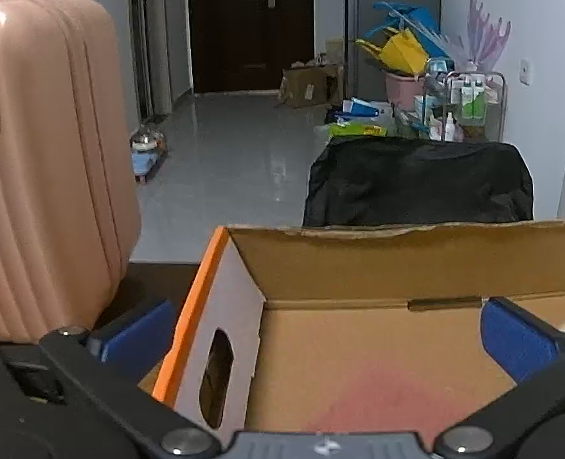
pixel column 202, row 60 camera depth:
438.7 cm
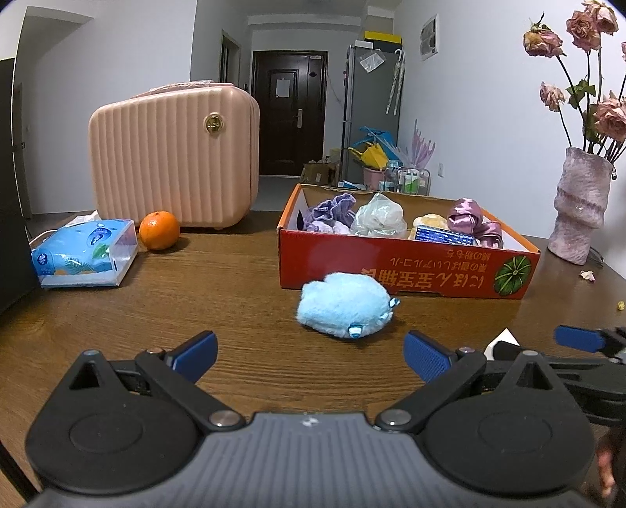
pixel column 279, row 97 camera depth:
407.2 cm
